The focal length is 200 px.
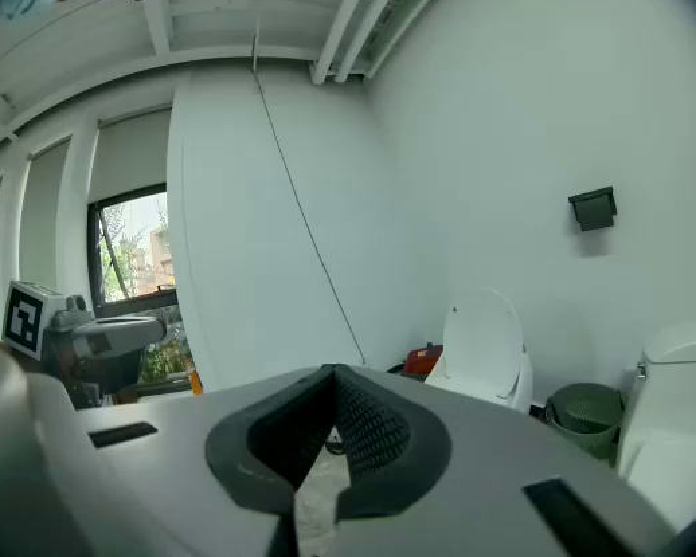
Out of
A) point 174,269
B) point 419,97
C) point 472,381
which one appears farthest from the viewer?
point 419,97

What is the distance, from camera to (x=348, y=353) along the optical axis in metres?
1.267

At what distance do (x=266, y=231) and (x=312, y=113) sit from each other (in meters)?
1.004

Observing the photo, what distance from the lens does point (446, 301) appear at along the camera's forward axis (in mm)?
1328

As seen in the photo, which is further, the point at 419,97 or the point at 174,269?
the point at 419,97

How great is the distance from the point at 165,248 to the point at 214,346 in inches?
32.53

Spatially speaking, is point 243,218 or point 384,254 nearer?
point 243,218

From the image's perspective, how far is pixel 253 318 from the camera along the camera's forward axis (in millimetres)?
1040

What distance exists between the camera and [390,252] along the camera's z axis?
1437 millimetres

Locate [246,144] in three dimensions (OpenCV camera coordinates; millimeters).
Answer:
(-640, -856, 1046)

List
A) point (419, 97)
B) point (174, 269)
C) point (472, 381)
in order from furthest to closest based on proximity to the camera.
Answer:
point (419, 97), point (174, 269), point (472, 381)

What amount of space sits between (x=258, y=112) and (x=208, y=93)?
1.409ft

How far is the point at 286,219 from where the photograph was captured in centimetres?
114.1

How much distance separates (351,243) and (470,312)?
0.803 meters

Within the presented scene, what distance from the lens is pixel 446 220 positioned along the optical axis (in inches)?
47.06

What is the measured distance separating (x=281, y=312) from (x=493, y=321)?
1.034 metres

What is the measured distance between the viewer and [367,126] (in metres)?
1.434

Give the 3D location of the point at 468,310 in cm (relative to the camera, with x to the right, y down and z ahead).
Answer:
(53.4, 14.7, 83.8)

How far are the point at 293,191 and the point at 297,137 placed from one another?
16.76 inches

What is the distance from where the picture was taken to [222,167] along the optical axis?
988 millimetres

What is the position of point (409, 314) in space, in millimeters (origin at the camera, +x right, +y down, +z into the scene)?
(455, 271, 1483)

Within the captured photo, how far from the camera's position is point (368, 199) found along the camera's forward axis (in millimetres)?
1387

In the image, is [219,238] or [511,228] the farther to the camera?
[219,238]
